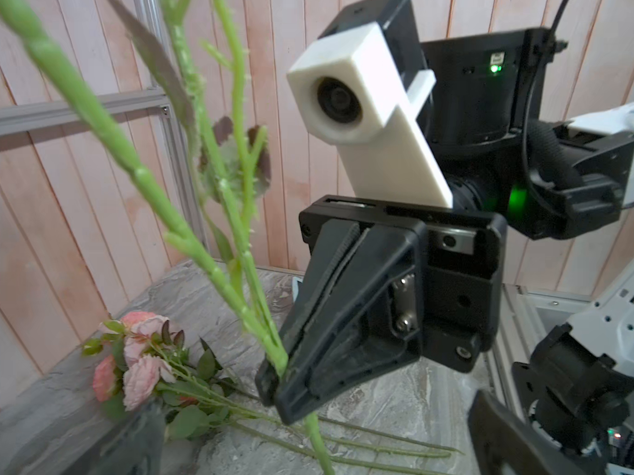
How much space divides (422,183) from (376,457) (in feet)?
1.274

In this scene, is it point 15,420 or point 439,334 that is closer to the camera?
point 439,334

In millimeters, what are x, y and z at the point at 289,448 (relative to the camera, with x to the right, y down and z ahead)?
(-37, 258, 410)

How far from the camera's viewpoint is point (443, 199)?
14.0 cm

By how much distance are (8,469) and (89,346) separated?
0.155 metres

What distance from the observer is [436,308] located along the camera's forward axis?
14.6 centimetres

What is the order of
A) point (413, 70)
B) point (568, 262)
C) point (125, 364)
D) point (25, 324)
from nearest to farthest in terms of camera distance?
point (413, 70) < point (125, 364) < point (25, 324) < point (568, 262)

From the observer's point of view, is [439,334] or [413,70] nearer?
[413,70]

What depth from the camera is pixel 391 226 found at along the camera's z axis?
134 mm

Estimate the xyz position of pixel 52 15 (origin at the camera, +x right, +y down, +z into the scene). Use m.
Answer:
(-0.416, -0.328, 0.476)

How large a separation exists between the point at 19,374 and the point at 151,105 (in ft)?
1.637

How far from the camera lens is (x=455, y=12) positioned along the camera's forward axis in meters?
0.502

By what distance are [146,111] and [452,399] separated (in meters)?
0.771

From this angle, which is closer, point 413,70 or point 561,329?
point 413,70

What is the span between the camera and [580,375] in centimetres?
35.1

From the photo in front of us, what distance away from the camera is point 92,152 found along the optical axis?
0.571 meters

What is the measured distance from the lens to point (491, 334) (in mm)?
142

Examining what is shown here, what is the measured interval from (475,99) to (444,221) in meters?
0.080

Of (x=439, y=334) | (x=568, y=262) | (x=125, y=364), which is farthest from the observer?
(x=568, y=262)

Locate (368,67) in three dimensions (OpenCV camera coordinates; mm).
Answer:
(16, -51, 97)

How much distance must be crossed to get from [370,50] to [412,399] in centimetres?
47.8

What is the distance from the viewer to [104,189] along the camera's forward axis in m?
0.600

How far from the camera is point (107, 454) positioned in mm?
71
